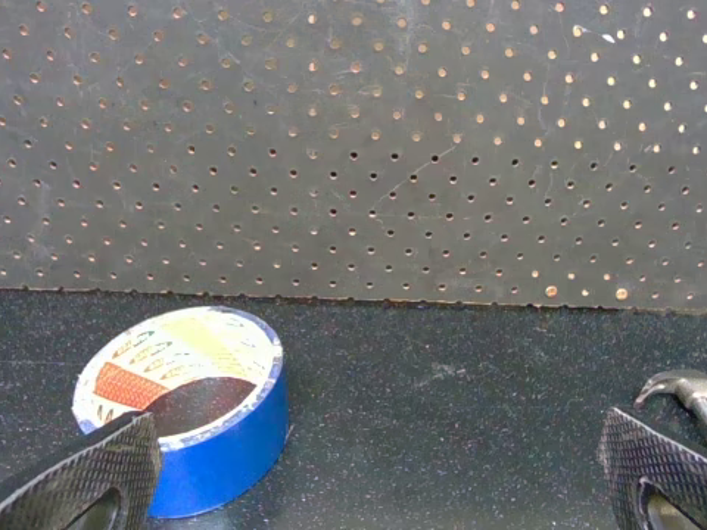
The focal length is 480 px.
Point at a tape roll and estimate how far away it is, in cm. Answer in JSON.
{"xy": [192, 365], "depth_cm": 26.9}
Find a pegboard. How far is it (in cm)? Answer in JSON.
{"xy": [551, 153], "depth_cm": 30.3}
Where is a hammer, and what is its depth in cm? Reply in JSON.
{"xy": [693, 384], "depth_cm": 27.2}
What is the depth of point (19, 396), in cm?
26.6
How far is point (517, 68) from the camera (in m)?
0.283
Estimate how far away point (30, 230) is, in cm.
32.5
